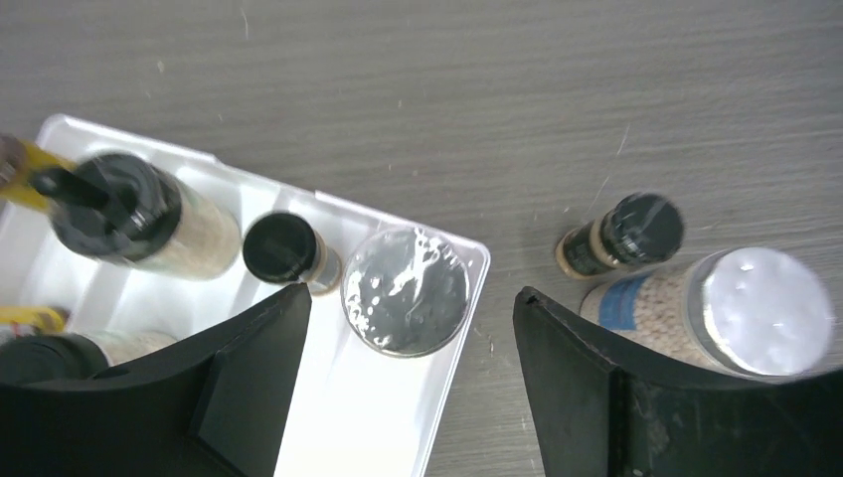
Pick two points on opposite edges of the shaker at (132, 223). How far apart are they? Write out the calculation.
Real size ≈ 5.8 cm
Edge pixels: (123, 263), (147, 163)
Size in the image = sqrt((147 - 123)^2 + (263 - 163)^2) = 103 px
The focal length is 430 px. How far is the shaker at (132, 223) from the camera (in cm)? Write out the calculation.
Depth = focal length * real size / size in the image = 430 * 5.8 / 103 = 24.2 cm
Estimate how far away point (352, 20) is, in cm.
38.5
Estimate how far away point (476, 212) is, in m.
0.35
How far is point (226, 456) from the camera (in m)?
0.09
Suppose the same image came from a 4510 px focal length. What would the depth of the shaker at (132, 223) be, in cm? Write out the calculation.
Depth = focal length * real size / size in the image = 4510 * 5.8 / 103 = 254.0 cm
